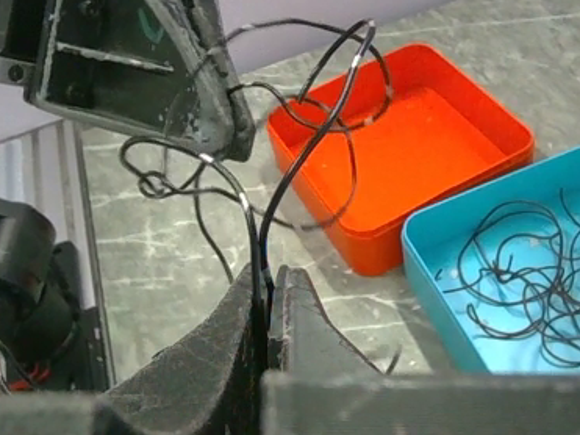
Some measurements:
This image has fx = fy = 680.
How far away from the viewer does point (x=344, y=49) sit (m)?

0.781 metres

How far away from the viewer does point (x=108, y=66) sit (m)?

0.242 metres

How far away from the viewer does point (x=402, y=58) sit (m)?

0.674 metres

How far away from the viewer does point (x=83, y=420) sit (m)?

0.033 metres

